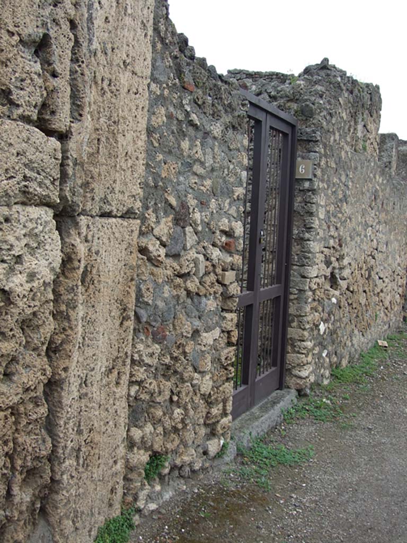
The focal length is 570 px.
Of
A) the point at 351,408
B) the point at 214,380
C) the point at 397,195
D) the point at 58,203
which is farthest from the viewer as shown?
the point at 397,195

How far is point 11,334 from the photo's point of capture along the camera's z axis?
1.84 m

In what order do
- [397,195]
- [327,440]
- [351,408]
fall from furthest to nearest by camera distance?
[397,195], [351,408], [327,440]

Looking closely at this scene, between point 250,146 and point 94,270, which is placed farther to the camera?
point 250,146

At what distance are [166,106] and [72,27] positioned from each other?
0.83 m

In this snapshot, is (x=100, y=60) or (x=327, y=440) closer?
(x=100, y=60)

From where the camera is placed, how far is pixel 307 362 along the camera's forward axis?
529 centimetres

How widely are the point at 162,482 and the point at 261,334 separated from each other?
7.20 feet

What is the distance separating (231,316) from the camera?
3.55 m

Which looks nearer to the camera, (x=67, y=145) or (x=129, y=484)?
(x=67, y=145)

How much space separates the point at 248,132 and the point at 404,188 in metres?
5.78

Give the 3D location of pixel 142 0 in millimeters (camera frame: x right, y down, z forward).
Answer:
(-264, -1166, 2459)

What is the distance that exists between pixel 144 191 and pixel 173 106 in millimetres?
497

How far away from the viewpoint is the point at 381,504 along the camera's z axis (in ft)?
11.6

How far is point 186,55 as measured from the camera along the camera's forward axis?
297 cm

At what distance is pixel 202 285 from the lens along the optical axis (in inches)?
127

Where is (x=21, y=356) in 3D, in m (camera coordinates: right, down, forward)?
(-0.61, 0.29, 1.92)

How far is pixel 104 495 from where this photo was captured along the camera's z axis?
2531mm

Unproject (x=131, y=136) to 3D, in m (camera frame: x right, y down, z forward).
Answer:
(-0.31, -0.58, 2.46)

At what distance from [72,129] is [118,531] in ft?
5.86

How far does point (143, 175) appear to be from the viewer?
2586 millimetres

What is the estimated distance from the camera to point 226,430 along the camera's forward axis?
363 cm

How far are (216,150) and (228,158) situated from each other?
0.17 meters
